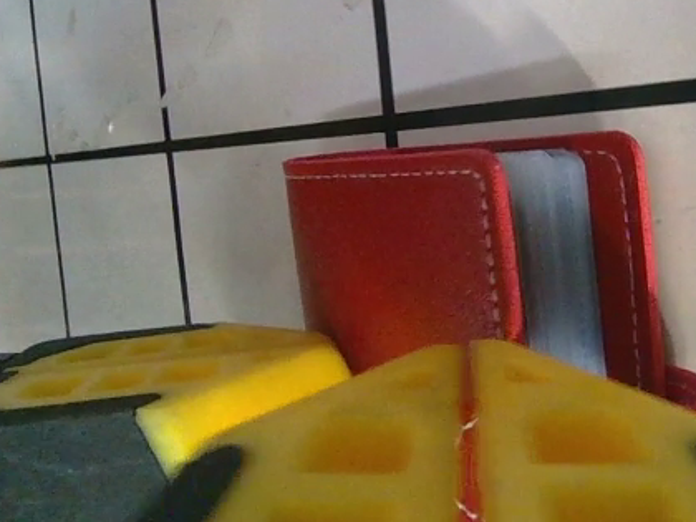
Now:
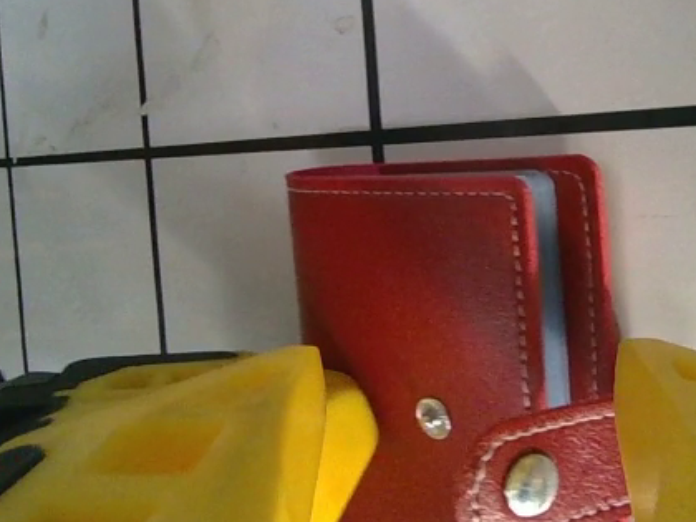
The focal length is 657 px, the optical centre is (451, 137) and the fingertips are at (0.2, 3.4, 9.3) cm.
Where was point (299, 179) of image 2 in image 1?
[296, 166]
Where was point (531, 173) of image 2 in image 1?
[557, 153]
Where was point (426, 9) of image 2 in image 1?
out of view
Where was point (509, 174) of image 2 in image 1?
[512, 154]
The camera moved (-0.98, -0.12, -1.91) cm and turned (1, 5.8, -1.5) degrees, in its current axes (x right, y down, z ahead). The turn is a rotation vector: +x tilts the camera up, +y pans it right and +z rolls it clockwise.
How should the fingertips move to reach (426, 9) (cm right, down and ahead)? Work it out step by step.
Same point in image 1: out of view, so can't triangulate
Depth ≈ 15.7 cm
Right of the camera = (x − centre x) × depth / focal length = (426 − 451) × 15.7 / 657 = -0.6 cm
Down from the camera = (y − centre y) × depth / focal length = (9 − 137) × 15.7 / 657 = -3.1 cm
Offset = (right, down, depth) − fingertips = (-0.6, -3.1, 15.7) − (0.2, 3.4, 9.3) = (-0.8, -6.5, 6.4) cm
Between the fingers? no
